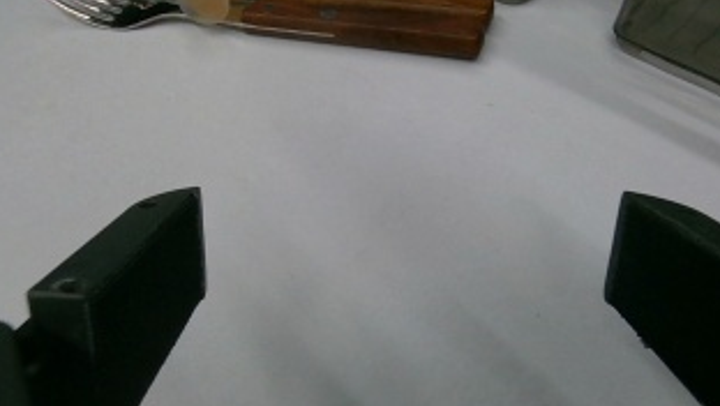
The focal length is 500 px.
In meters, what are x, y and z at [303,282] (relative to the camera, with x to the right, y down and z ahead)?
(-0.016, 0.022, 0.141)

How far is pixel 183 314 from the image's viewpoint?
8.2 centimetres

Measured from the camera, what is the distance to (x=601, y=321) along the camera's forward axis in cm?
12.8

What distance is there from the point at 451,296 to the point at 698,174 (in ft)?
0.286

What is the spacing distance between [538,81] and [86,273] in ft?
0.535

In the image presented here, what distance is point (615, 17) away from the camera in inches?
7.84

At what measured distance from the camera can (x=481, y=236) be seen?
0.475 feet

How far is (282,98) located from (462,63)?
7.0 cm

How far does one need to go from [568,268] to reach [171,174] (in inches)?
4.98

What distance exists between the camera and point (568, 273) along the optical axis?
136mm

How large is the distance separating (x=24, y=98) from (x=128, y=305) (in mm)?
178

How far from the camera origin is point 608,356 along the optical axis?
0.123m

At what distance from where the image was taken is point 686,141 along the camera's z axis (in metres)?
0.160

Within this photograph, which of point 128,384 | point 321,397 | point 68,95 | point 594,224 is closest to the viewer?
point 128,384

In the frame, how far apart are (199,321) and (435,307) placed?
6.3cm

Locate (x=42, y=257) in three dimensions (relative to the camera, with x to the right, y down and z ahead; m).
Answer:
(-0.096, 0.016, 0.152)

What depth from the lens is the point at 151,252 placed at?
7.1cm

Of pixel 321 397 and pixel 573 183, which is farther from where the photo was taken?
pixel 573 183

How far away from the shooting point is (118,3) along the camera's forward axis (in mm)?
226

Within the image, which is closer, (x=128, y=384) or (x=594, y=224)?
(x=128, y=384)

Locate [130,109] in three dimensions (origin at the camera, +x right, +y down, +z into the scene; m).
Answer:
(-0.088, -0.036, 0.188)

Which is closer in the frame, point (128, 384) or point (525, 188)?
point (128, 384)

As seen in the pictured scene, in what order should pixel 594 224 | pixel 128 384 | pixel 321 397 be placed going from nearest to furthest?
pixel 128 384
pixel 321 397
pixel 594 224
